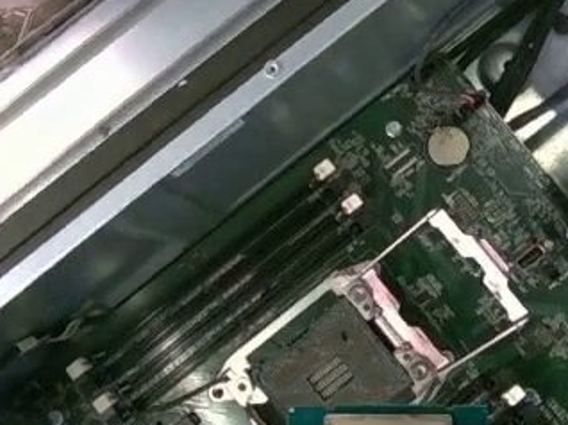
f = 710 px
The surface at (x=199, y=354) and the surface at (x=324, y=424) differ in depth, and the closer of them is the surface at (x=324, y=424).
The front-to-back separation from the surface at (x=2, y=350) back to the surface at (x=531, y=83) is 0.06 m.
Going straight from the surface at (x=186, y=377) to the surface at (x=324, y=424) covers 0.20 m.
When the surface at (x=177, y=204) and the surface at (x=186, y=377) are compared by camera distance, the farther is the surface at (x=186, y=377).
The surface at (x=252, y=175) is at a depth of 0.32 m.
